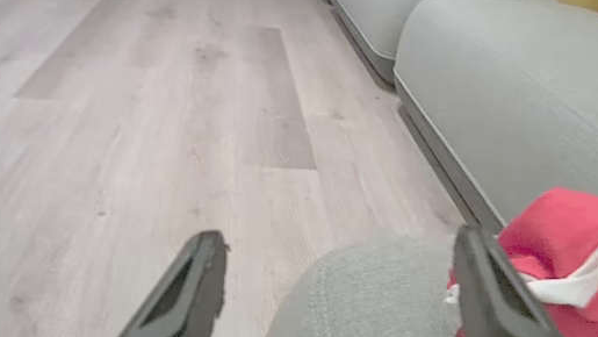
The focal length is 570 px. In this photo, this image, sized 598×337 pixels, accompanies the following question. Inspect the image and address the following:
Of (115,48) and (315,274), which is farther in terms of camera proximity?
(115,48)

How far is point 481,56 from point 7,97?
3.886ft

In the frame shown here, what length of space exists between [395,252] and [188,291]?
1.148 ft

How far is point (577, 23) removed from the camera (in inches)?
48.37

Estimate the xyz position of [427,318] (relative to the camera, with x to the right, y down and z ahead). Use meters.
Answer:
(0.082, 0.095, 0.364)

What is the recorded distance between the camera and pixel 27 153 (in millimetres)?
1281

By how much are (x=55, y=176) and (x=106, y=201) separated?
147 millimetres

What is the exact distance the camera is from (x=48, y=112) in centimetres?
148.2

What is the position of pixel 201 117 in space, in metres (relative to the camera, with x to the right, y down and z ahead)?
(-0.252, -0.130, 1.539)

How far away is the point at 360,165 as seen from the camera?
4.530ft

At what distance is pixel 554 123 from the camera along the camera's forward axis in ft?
2.81

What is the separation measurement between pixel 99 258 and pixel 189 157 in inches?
15.54

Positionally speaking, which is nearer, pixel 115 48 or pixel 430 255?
pixel 430 255

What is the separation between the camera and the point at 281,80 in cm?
186.0

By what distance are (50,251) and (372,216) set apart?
0.59 m

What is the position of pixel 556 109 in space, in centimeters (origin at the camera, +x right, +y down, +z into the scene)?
(39.7, -8.9, 86.9)

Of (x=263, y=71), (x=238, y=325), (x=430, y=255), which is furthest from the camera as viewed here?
(x=263, y=71)

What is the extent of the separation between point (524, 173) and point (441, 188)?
417 mm

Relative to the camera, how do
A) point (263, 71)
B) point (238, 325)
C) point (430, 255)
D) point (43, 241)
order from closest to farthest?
1. point (430, 255)
2. point (238, 325)
3. point (43, 241)
4. point (263, 71)

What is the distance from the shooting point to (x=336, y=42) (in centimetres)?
234.3

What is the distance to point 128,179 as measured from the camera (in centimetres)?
123.0

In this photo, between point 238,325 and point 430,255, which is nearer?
point 430,255

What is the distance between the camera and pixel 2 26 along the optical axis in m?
2.07
